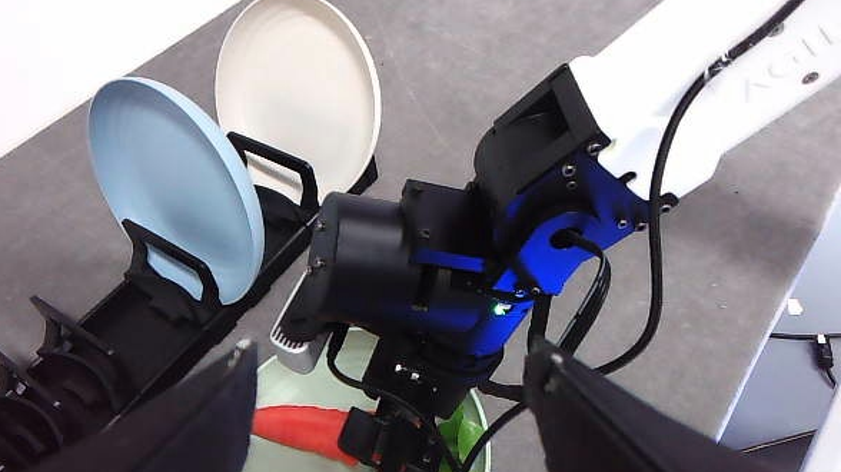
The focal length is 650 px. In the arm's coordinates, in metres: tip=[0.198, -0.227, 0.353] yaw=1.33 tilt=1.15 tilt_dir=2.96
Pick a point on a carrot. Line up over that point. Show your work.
Carrot: at (305, 428)
Spot straight below the gripper: below the image
Gap right in the image ≈ -0.094 m
Gap up in the image ≈ 0.132 m
Image right, in the arm's axes = (cos(yaw), sin(yaw)) = (cos(1.33), sin(1.33)) = (0.238, 0.971)
Image up, in the arm's axes = (-sin(yaw), cos(yaw)) = (-0.971, 0.238)
Move = gap right × image right + gap up × image up = -0.094 × (0.238, 0.971) + 0.132 × (-0.971, 0.238) = (-0.151, -0.060) m
Target = tip + move = (0.198, -0.227) + (-0.151, -0.060) = (0.047, -0.287) m
Distance to move = √((-0.151)² + (-0.060)²) = 0.162 m
Lined up before the move (within 0.02 m)? 0.162 ≥ 0.02, so no
